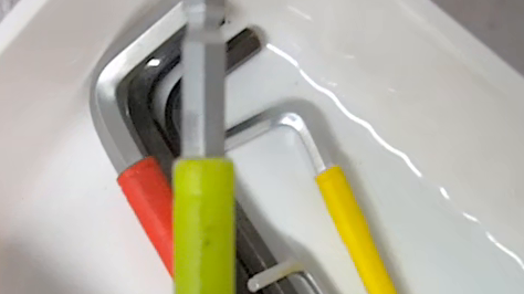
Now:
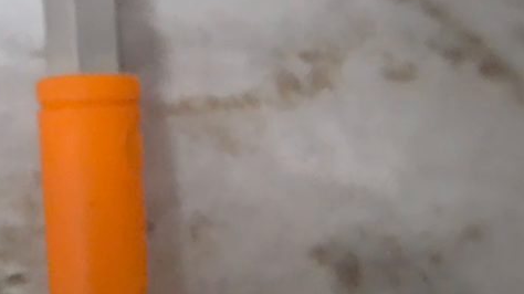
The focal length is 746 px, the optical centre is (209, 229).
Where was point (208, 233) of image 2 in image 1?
out of view
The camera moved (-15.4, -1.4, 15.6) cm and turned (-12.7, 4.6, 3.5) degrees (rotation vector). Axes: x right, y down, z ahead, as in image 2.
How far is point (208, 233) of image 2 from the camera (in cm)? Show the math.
In image 1: out of view, so can't triangulate
Depth by eye ≈ 9.1 cm
